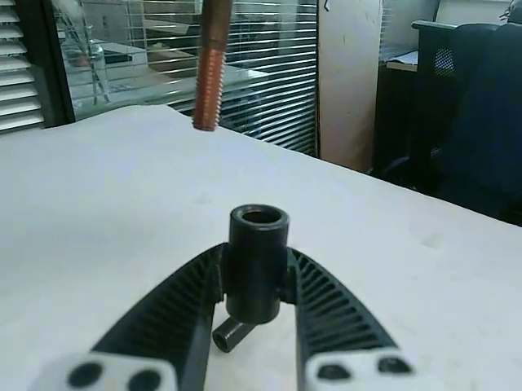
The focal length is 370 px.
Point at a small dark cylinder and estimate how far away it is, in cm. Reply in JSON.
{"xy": [231, 335], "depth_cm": 26.1}
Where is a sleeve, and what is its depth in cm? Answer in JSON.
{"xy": [258, 259], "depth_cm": 12.5}
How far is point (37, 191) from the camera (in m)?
0.43
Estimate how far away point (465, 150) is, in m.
0.65
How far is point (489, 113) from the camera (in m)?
0.60
